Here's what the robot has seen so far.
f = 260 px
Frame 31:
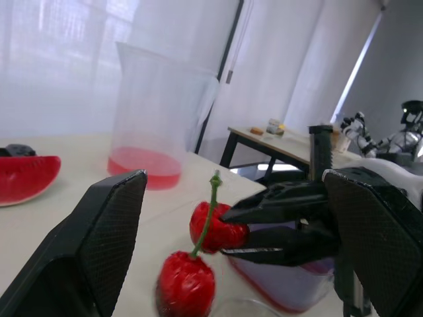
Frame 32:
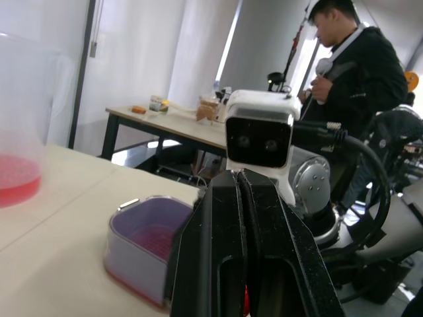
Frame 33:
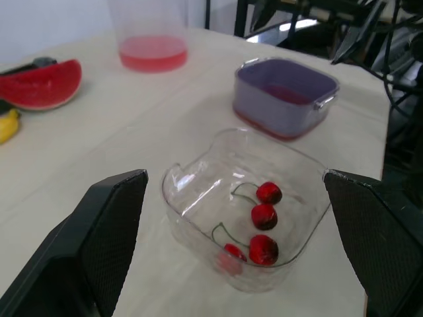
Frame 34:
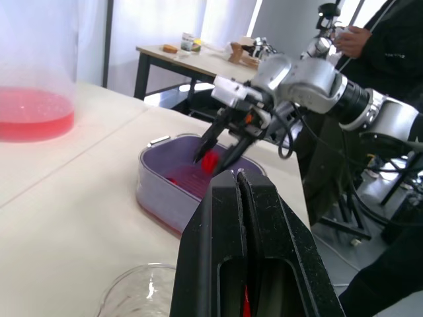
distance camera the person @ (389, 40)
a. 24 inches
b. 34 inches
b.

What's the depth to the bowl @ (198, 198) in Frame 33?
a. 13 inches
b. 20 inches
a.

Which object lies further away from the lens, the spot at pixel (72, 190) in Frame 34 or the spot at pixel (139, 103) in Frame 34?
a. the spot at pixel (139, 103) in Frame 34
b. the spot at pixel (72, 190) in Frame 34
a.

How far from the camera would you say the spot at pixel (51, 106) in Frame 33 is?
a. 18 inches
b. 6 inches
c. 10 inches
a.

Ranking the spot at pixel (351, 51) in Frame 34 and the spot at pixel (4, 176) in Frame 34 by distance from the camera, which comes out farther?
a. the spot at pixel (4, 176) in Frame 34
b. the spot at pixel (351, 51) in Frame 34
b.

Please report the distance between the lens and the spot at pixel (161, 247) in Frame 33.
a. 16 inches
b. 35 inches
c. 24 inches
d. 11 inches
d.

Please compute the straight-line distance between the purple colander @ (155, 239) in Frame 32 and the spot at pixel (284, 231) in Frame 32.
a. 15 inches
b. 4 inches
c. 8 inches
a.

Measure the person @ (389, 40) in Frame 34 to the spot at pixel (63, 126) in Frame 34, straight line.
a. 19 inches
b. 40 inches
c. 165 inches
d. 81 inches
b.

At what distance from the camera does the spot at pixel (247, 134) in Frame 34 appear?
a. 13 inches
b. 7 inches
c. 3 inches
a.

